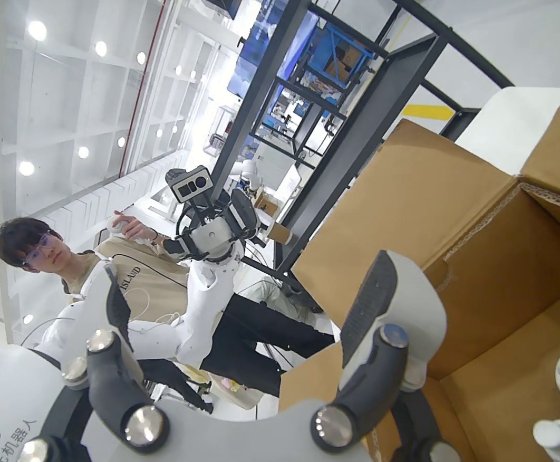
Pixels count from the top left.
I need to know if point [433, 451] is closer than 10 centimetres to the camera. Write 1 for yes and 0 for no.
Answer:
1
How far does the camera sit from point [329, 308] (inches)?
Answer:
approximately 13.4 inches
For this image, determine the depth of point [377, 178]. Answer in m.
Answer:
approximately 0.321 metres
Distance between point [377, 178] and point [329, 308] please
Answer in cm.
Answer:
approximately 17.5 centimetres
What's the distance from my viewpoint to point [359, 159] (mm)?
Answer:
approximately 701 millimetres
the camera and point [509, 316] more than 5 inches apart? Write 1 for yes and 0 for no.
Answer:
1
